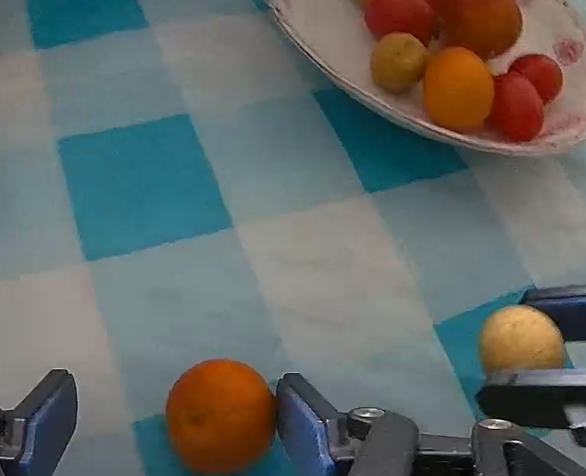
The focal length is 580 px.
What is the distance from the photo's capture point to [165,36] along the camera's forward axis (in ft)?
0.824

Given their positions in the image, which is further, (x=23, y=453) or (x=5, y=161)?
(x=5, y=161)

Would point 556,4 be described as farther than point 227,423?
Yes

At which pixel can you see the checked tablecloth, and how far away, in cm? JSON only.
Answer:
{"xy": [135, 186], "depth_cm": 20.8}

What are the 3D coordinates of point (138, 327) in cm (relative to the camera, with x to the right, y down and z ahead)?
(-5.0, 2.9, 18.1)

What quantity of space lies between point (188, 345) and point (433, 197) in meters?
0.118

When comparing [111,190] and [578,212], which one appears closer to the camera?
[111,190]

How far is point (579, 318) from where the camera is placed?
6.26 inches

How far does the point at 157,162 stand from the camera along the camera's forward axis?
0.706 feet

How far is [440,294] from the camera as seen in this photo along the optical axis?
8.42 inches

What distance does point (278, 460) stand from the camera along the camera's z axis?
0.170 meters

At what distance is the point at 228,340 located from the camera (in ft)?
0.612

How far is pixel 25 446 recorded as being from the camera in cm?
9.3

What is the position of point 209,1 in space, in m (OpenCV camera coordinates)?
(-0.038, -0.118, 0.269)

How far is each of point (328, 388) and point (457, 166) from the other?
0.387ft

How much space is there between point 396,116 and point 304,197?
4.7 cm

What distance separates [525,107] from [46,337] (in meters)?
0.210

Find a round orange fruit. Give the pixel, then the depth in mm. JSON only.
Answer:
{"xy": [220, 416], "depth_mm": 141}

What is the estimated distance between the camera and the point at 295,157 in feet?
0.755
